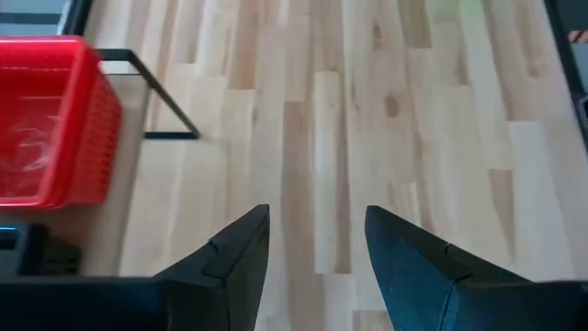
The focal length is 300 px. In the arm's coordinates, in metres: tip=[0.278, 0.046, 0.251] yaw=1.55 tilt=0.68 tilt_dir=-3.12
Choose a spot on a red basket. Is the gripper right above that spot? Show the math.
Red basket: pixel (66, 123)
Where the gripper would land: (313, 255)
Error right in the picture ≈ -0.153 m
Error up in the picture ≈ 0.067 m
Picture right, in the arm's axes = (cos(yaw), sin(yaw)) = (cos(1.55), sin(1.55)) = (0.021, 1.000)
Picture up, in the arm's axes = (-sin(yaw), cos(yaw)) = (-1.000, 0.021)
Move = error right × picture right + error up × picture up = -0.153 × (0.021, 1.000) + 0.067 × (-1.000, 0.021) = (-0.070, -0.152) m
Target = tip + move = (0.278, 0.046) + (-0.070, -0.152) = (0.208, -0.106) m
Length of the move = √((-0.070)² + (-0.152)²) = 0.167 m
Lined up (within 0.02 m)? 0.167 ≥ 0.02, so no
